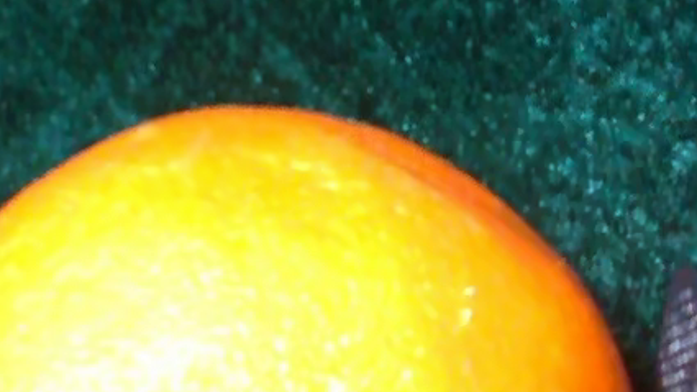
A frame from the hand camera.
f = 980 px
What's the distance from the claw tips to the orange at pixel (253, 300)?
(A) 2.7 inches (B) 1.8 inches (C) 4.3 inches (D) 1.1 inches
B
